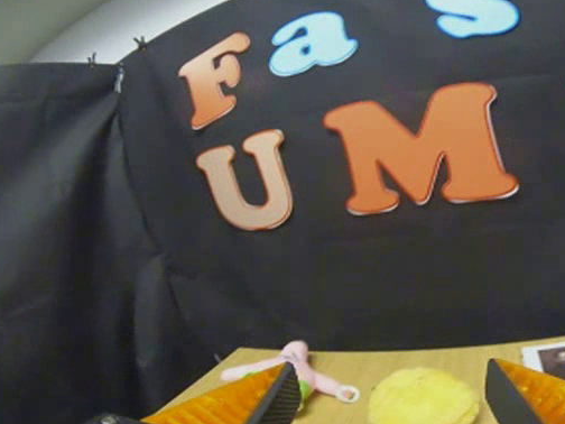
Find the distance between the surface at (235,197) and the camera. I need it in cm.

90.6 cm

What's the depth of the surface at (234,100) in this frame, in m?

0.867 m

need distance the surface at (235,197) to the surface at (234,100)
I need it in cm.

27.3 cm

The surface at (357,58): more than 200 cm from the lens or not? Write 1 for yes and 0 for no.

0

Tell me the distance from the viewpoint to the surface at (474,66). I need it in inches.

23.3 in

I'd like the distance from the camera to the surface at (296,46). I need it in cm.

76.7 cm

